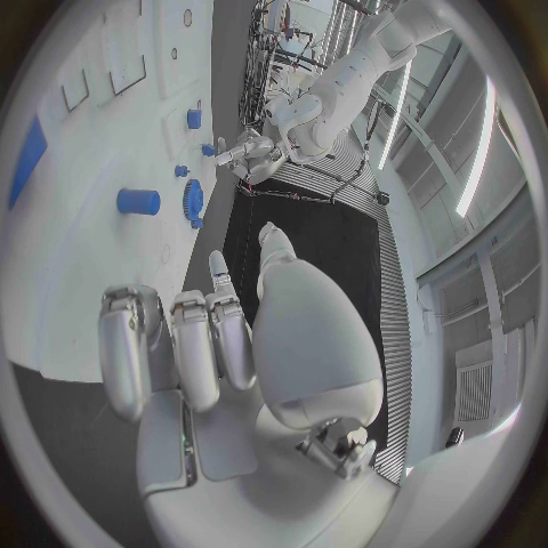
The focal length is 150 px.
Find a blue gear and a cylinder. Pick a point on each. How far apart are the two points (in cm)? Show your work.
Blue gear: at (193, 200), depth ≈ 23.8 cm
Cylinder: at (142, 202), depth ≈ 8.7 cm
Difference across the image ≈ 7.1 cm
Depth difference = 23.8 − 8.7 = 15.1 cm
Straight-line distance = √(difference across the image² + depth difference²) = √(7.1² + 15.1²) = 16.7 cm
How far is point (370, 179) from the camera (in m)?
1.780
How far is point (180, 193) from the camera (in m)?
0.212
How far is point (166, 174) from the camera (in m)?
0.160
